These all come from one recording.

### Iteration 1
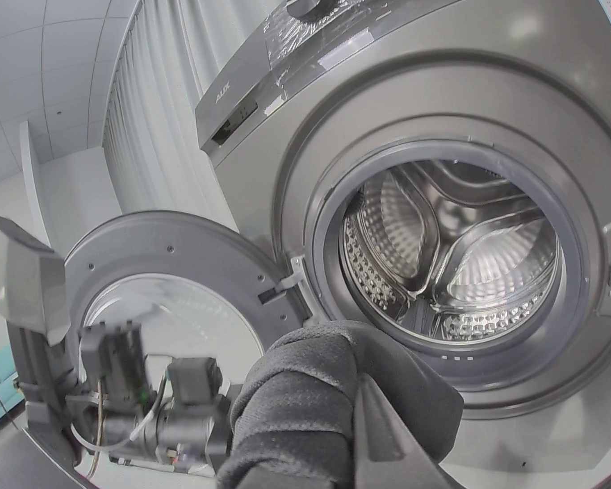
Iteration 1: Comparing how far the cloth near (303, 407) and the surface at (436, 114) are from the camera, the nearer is the cloth near (303, 407).

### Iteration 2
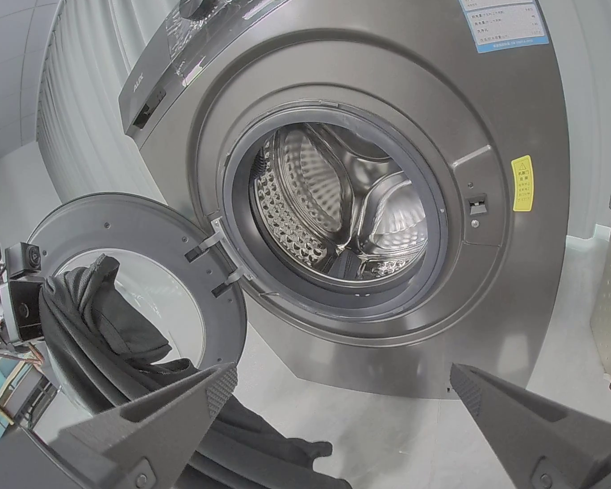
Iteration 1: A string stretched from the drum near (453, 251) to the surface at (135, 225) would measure fifty-nine centimetres.
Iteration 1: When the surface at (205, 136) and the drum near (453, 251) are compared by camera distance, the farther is the drum near (453, 251).

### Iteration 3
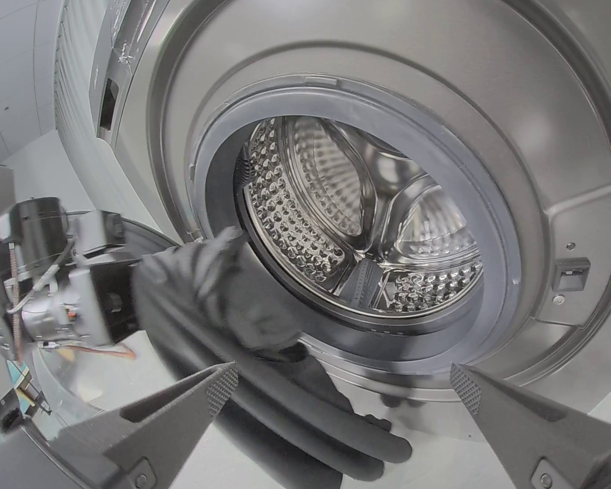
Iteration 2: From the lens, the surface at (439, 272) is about twenty-five centimetres away.
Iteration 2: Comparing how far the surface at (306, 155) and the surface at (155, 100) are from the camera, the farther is the surface at (306, 155).
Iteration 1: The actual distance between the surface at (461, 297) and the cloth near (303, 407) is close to fifty-eight centimetres.
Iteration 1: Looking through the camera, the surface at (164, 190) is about one hundred eighty-one centimetres away.
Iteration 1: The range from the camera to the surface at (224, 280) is thirty-two centimetres.
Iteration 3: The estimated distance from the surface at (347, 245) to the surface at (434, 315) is thirty-four centimetres.
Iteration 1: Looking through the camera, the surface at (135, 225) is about twenty-nine centimetres away.
